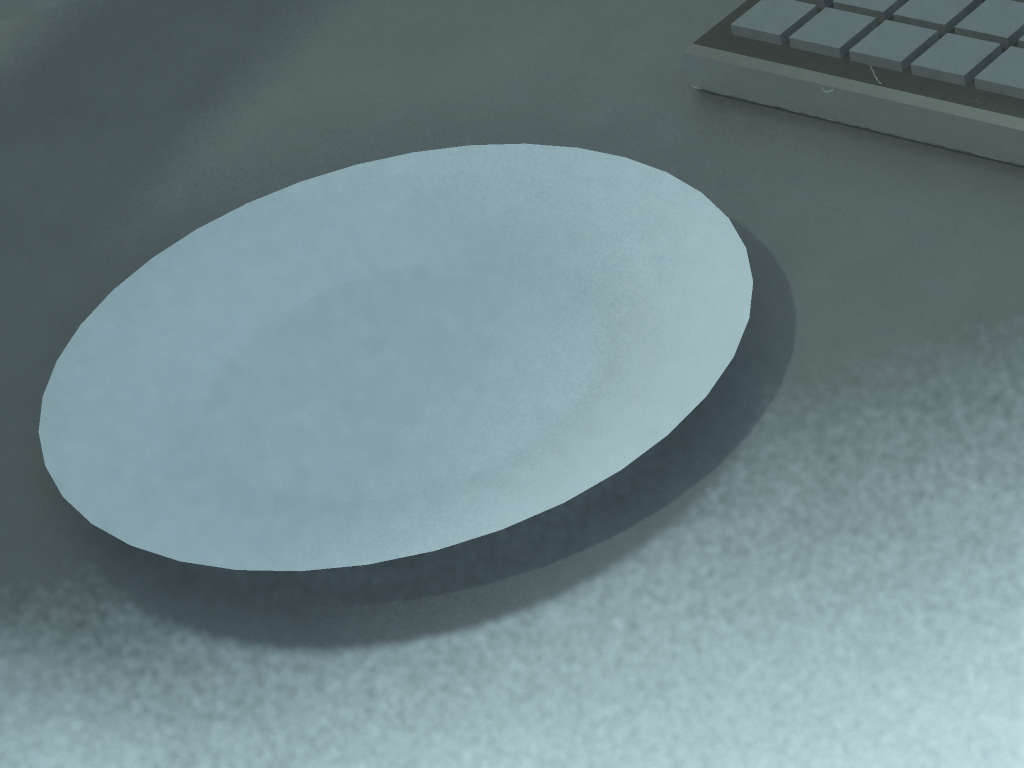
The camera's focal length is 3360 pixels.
Operator: Check if point (40, 174) is closer to camera than the plate located at (395, 357). Answer in JSON.
Robot: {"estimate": false}
Operator: Check if point (328, 358) is closer to camera than point (128, 99). Answer in JSON.
Robot: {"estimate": true}
Operator: What depth would a depth sensor at the camera report for point (261, 201) (centimetres)? Answer in JSON.
Robot: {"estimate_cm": 84.8}
Operator: Range to point (125, 464) (centimetres)? Answer in JSON.
Robot: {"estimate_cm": 76.8}
Operator: depth of point (600, 241)
Give it in centimetres. Answer in JSON.
Robot: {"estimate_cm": 80.6}
Operator: How far from the camera would you say point (145, 351) is (centimetres)? Answer in JSON.
Robot: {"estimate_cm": 80.7}
Operator: Can you estimate how far the plate located at (395, 357) is from point (128, 99) (centimetres)? Answer in JSON.
Robot: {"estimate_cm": 18.1}
